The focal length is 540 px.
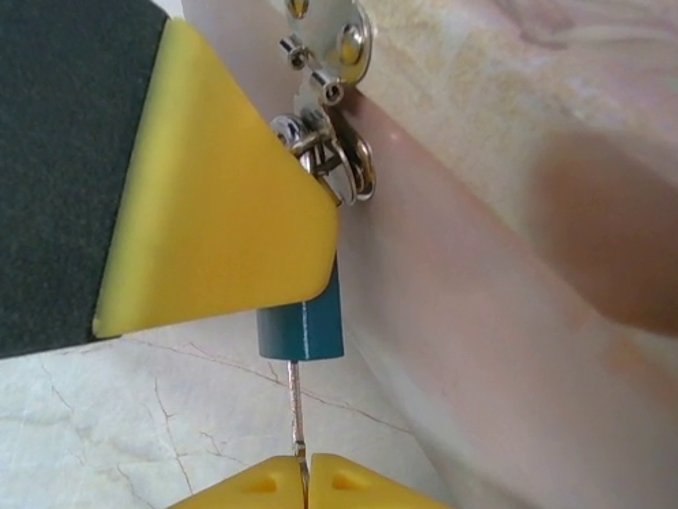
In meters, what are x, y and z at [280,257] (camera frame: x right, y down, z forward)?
(-0.008, 0.000, 0.074)

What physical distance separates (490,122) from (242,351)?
145 millimetres

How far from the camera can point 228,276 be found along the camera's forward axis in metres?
0.065

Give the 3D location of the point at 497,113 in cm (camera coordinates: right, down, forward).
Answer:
(1.5, -1.3, 5.3)

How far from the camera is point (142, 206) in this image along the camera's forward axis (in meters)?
0.054

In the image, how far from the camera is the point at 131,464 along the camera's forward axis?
16.7cm

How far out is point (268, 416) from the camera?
168mm

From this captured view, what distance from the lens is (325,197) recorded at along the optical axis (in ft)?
0.269

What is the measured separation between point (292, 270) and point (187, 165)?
2.5cm

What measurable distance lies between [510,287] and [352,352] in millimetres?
116

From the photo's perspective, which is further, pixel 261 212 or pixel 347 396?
pixel 347 396

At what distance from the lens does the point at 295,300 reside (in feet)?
0.260

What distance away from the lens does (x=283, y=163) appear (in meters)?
0.072

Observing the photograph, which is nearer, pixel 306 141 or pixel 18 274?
pixel 18 274

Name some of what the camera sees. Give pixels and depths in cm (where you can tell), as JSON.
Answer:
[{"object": "padlock", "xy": [303, 326], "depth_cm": 8.5}, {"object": "key", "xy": [298, 405]}]

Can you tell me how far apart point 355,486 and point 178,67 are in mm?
62

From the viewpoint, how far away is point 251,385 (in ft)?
0.574

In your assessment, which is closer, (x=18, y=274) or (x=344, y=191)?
(x=18, y=274)
